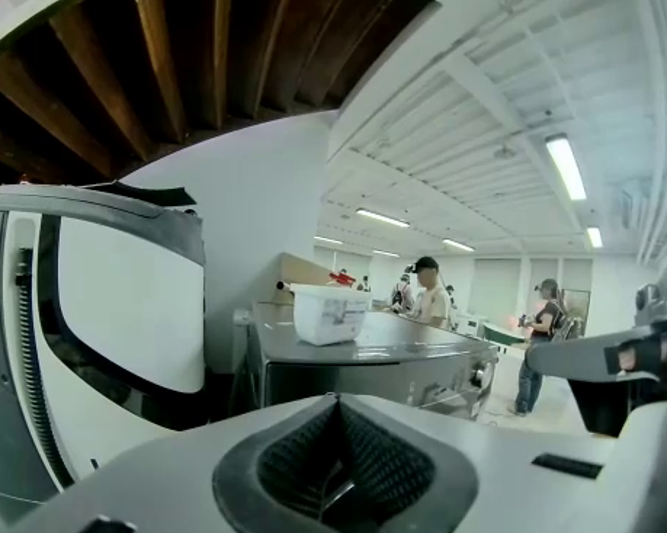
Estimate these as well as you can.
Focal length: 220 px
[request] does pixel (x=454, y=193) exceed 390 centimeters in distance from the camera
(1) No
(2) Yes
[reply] 1
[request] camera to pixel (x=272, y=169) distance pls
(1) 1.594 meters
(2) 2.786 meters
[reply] 1
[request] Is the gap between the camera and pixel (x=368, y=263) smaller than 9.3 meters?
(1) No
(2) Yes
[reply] 2
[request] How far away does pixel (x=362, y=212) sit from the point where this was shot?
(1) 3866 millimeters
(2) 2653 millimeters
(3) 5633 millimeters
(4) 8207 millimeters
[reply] 1
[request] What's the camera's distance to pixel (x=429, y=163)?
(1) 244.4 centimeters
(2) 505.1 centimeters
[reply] 1
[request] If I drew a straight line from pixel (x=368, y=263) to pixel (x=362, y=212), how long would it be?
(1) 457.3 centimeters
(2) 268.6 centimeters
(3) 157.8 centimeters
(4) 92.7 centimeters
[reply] 3
